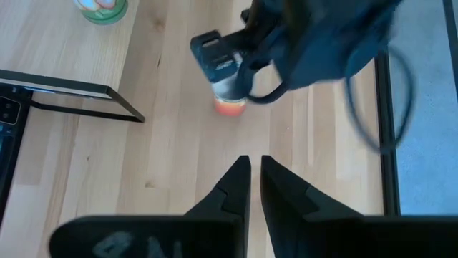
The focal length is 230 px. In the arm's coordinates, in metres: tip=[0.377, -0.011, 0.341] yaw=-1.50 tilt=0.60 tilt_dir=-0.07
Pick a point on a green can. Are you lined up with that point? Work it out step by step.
Green can: at (104, 11)
Where the gripper would land if lowered straight down: (216, 180)
Gap right in the picture ≈ -0.164 m
Gap up in the picture ≈ 0.218 m
Picture right, in the arm's axes = (cos(yaw), sin(yaw)) = (cos(-1.50), sin(-1.50)) = (0.071, -0.997)
Picture up, in the arm's axes = (-sin(yaw), cos(yaw)) = (0.997, 0.071)
Move = gap right × picture right + gap up × picture up = -0.164 × (0.071, -0.997) + 0.218 × (0.997, 0.071) = (0.206, 0.179) m
New position = tip + move = (0.377, -0.011) + (0.206, 0.179) = (0.583, 0.168) m
Distance to move = √(0.206² + 0.179²) = 0.273 m
Lined up (within 0.02 m)? 0.273 ≥ 0.02, so no
